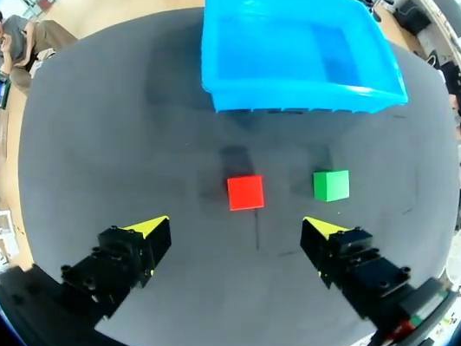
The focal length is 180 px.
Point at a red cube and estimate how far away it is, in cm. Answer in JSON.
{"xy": [244, 192], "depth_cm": 15.8}
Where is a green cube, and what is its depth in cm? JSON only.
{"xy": [330, 185], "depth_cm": 16.0}
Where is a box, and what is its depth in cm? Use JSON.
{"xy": [295, 98], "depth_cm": 15.8}
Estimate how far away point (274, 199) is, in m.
0.184
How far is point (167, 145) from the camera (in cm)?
18.7
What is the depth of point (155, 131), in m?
0.188
